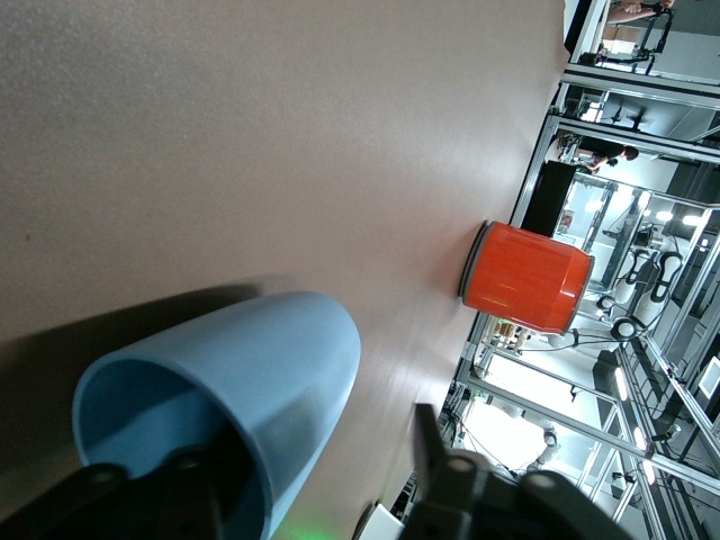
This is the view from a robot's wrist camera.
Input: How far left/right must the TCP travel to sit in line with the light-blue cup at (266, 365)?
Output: Left 2.1 cm
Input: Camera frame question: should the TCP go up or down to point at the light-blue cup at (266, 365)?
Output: Up
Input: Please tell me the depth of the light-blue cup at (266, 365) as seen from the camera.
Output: About 13.9 cm
